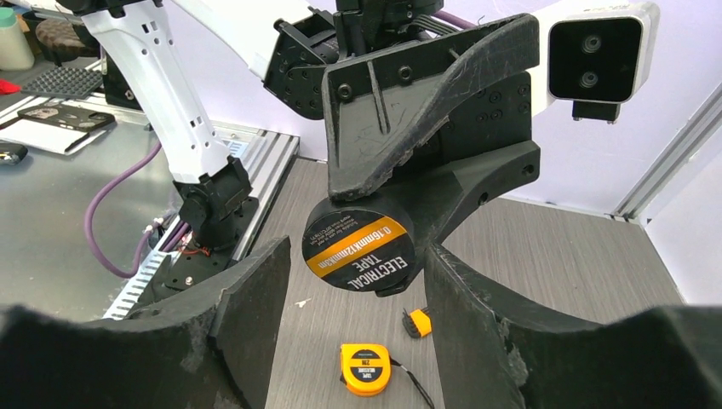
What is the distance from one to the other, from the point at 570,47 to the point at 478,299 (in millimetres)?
165

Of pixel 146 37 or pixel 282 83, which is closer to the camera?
pixel 282 83

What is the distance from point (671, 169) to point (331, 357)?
708mm

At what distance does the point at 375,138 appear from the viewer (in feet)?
0.474

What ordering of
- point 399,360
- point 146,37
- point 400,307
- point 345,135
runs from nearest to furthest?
point 345,135 < point 146,37 < point 399,360 < point 400,307

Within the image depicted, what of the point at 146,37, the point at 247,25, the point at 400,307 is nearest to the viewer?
the point at 247,25

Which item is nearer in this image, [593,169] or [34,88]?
[593,169]

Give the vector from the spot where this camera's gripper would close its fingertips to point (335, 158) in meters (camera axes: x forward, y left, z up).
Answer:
(-0.007, 0.008, 0.035)

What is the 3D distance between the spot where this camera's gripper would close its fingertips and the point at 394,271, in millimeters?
19

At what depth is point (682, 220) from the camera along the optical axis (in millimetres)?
660

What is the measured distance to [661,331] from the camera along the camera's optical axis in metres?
0.035

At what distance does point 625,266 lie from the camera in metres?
0.651

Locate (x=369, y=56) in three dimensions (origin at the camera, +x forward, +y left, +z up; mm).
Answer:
(175, -3, 71)

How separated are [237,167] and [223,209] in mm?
60

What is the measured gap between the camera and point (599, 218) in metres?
0.736

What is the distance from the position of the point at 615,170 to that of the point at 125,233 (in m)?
0.901

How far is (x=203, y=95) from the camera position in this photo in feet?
2.513

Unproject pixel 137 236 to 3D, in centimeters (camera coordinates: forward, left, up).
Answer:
(56.3, 34.7, -4.8)

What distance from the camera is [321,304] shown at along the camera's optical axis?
1.706 feet

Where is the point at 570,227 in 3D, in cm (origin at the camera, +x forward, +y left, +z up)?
(70.4, -39.8, -4.3)

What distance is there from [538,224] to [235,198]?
21.58 inches

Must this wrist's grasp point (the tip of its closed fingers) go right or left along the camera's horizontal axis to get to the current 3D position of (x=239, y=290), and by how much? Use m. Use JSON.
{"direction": "left", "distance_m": 0.027}

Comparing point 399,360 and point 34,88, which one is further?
point 34,88

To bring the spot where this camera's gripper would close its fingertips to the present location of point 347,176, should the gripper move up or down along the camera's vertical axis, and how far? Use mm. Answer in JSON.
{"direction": "up", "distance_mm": 27}

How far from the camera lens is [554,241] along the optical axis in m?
0.672

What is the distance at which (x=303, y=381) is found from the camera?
1.448 ft

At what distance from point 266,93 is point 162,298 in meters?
0.440
